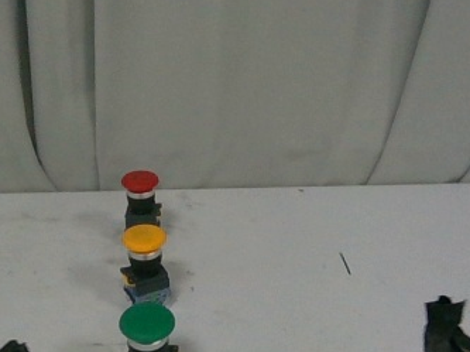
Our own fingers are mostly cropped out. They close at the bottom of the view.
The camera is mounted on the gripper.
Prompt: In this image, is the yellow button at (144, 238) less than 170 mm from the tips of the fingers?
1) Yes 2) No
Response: 2

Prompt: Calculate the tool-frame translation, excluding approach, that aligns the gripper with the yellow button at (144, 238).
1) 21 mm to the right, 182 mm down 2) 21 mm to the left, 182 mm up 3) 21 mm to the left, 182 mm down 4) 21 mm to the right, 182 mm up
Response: 3

